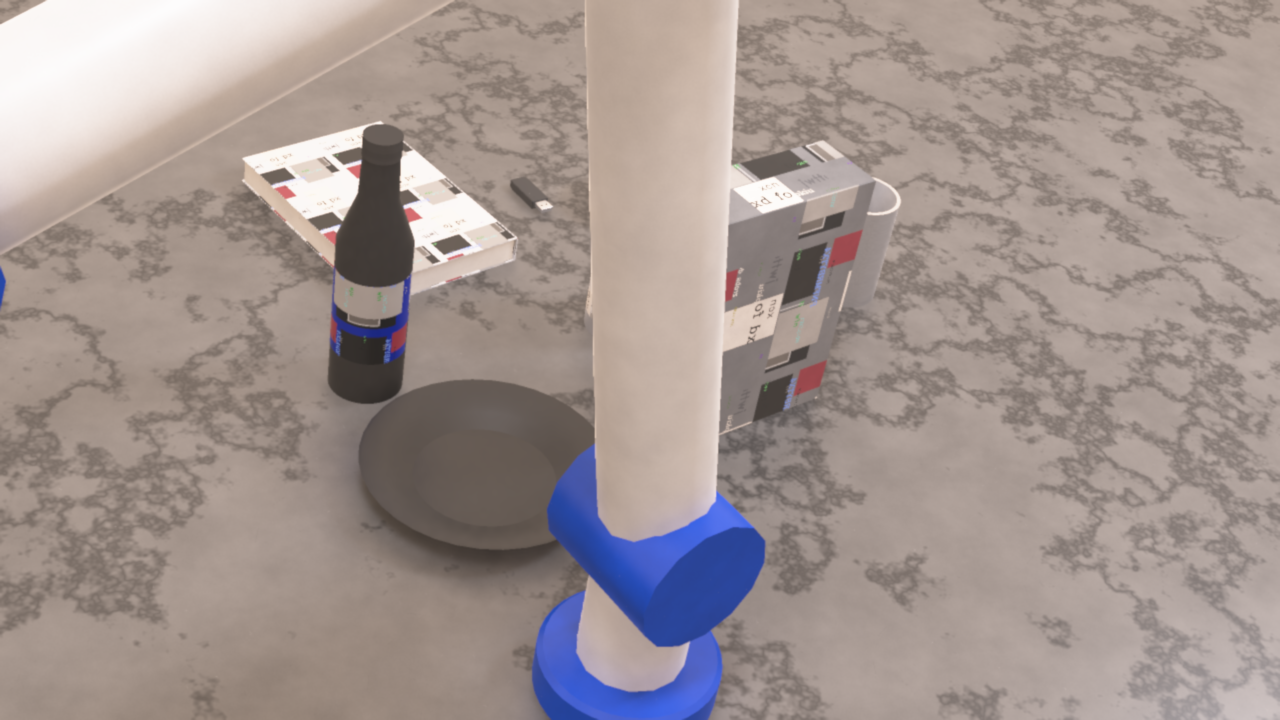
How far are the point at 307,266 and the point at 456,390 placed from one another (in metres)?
0.220

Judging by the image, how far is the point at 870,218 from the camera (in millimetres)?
1558

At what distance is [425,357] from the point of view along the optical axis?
1.468m

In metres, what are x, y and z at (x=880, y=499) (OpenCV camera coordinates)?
(0.191, 0.111, 1.414)

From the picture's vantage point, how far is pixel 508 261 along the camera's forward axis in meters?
1.592

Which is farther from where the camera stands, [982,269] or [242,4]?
[982,269]

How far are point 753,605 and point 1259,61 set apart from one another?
1.225 m

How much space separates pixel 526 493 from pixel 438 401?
113mm

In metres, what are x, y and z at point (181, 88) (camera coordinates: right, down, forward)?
(-0.174, -0.103, 0.674)

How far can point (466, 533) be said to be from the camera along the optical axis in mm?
1295

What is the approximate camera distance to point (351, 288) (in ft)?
4.412

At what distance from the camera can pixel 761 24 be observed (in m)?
2.041

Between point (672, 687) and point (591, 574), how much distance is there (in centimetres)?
11.2

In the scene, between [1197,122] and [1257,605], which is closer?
[1257,605]

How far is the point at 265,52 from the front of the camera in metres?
0.687

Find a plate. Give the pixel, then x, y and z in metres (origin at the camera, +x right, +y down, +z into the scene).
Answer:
(472, 460), at (-0.129, 0.078, 1.371)

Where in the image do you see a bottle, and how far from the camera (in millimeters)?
[372,278], 1336 millimeters

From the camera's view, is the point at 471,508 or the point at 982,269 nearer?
the point at 471,508

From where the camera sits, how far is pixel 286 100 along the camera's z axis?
5.752 ft
